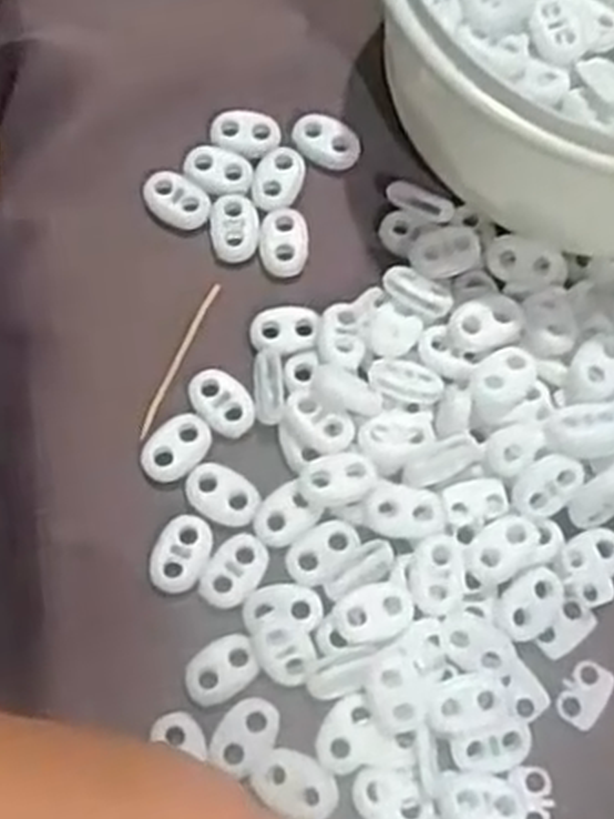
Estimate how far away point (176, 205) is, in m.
0.345
